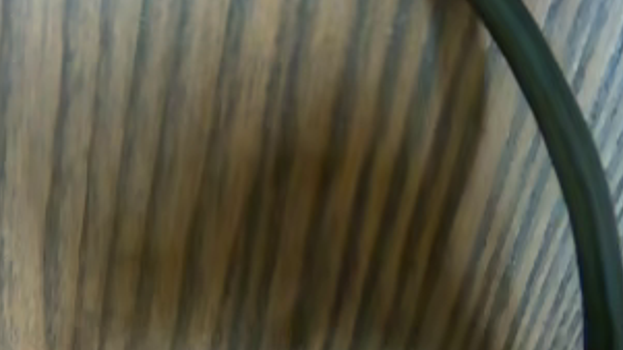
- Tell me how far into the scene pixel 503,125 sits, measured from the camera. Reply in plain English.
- I'd estimate 95 mm.
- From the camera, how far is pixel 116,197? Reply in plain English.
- Approximately 105 mm.
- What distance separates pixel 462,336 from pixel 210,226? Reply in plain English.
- Around 44 mm.
